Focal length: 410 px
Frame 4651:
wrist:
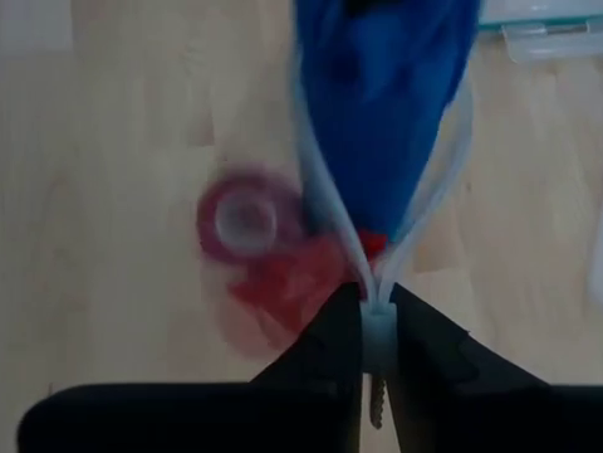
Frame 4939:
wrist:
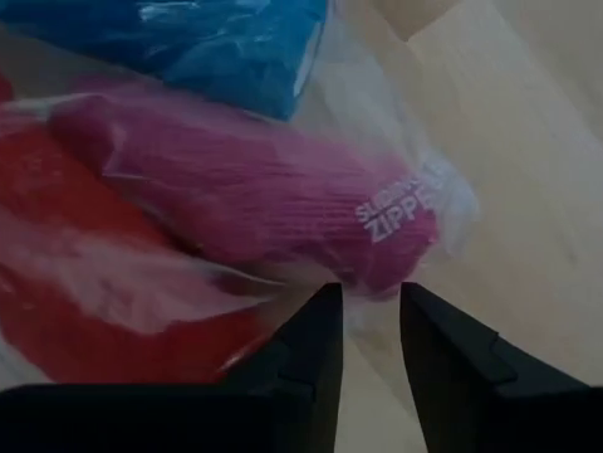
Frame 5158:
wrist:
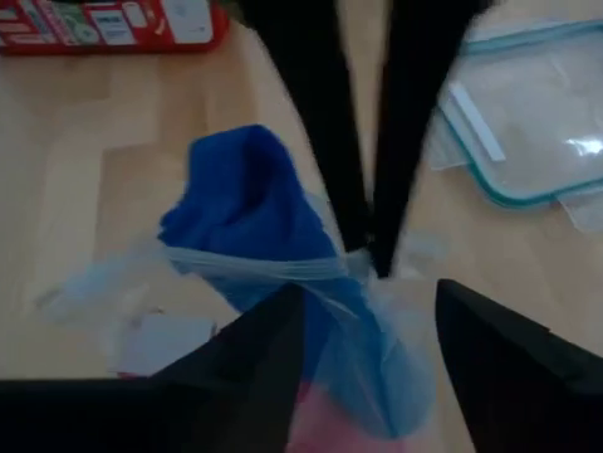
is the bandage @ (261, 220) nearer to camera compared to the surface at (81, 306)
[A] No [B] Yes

B

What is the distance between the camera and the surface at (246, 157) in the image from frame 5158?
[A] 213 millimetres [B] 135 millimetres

B

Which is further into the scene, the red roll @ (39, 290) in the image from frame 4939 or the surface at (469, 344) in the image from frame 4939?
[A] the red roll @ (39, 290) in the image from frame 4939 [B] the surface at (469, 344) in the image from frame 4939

A

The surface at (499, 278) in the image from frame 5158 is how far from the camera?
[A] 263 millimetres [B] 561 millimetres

A

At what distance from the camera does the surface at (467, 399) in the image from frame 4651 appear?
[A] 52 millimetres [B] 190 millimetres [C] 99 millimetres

A

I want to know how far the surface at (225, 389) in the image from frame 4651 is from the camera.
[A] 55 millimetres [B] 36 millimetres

B

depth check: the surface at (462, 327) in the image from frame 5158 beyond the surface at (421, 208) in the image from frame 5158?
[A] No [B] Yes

A

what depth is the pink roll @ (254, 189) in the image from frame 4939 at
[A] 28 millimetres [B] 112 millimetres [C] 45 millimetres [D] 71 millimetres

B

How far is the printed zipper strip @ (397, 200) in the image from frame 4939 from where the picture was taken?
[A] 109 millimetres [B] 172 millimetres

A

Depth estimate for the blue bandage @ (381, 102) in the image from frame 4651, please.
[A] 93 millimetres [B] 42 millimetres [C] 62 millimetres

A

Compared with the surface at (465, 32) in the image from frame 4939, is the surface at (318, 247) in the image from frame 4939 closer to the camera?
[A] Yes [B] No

A

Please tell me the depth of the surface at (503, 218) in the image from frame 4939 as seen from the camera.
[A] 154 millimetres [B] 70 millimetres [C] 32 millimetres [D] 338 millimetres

A

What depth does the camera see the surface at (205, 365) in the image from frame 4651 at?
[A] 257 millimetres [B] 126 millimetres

A

